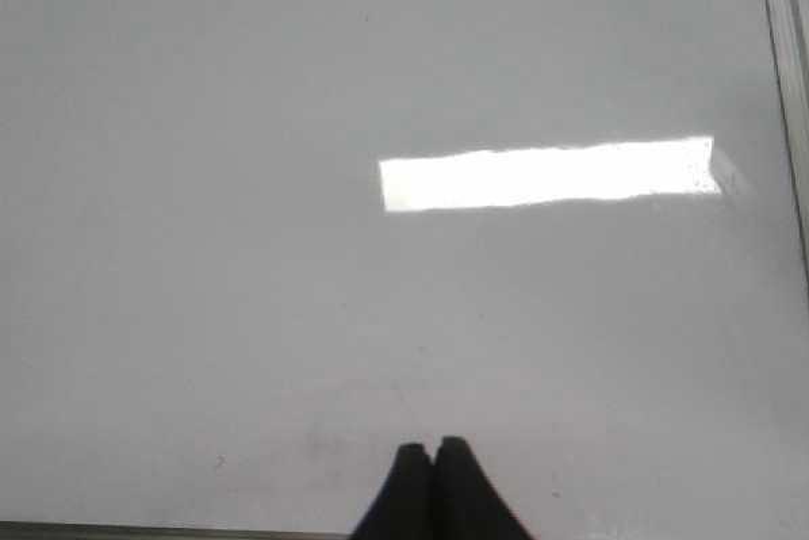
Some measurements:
In this image, the whiteboard at [406, 310] sits on the gripper's left.
